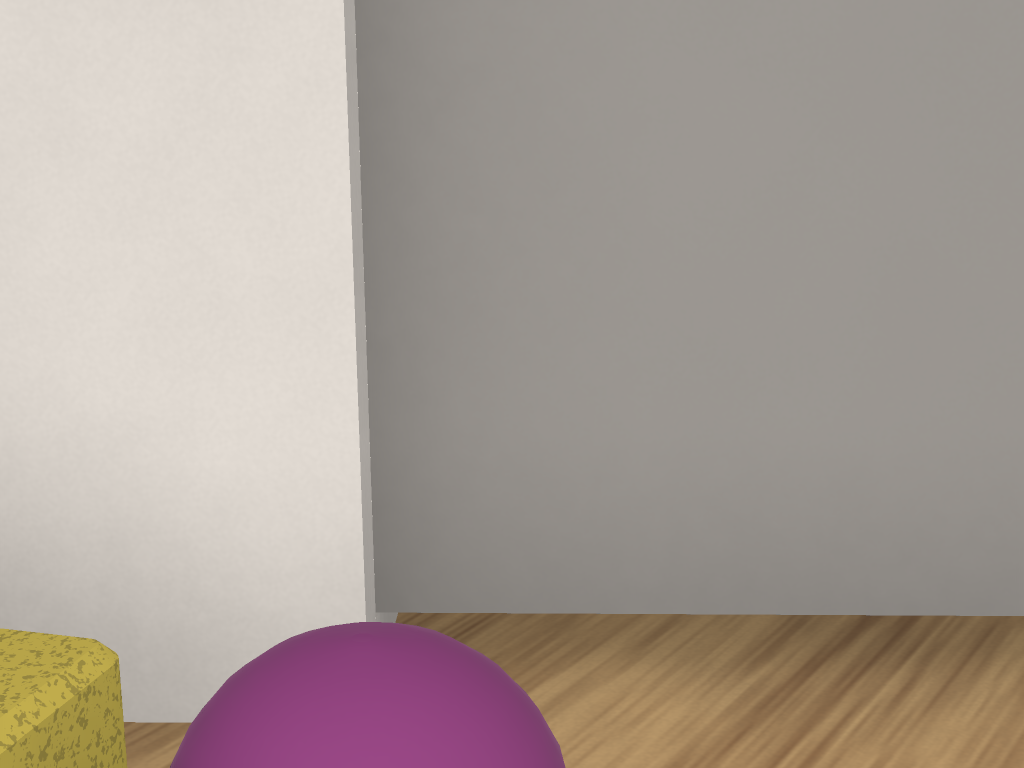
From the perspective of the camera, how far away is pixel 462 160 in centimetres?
21.0

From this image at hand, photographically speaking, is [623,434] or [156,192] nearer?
[156,192]

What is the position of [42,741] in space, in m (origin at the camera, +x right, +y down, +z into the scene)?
(-0.047, 0.036, 0.154)

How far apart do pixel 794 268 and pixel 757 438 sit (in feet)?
0.081

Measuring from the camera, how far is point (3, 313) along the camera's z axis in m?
0.201

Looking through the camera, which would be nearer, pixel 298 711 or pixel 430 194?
pixel 298 711

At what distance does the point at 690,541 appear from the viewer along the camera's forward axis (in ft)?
0.729

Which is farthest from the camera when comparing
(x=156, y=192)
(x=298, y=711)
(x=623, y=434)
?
(x=623, y=434)

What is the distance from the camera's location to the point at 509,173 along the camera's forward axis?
8.28 inches

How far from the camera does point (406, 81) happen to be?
20.8 cm

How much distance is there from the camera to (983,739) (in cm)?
20.7

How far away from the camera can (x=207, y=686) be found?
8.37 inches

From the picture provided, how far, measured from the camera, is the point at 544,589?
0.225 metres

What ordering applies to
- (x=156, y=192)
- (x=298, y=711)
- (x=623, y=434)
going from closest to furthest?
(x=298, y=711)
(x=156, y=192)
(x=623, y=434)

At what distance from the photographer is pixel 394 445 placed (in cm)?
22.0

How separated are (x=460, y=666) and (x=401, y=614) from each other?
4.36 inches

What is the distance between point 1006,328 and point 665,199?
51 mm

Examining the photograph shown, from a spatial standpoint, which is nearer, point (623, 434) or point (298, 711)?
point (298, 711)

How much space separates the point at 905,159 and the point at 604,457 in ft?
0.192

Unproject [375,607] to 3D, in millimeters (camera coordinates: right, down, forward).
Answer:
(-20, 33, 227)

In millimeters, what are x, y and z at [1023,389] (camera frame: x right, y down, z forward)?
(72, 1, 215)

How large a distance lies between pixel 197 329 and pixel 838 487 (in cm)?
9.2

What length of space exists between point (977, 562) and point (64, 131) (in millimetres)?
139
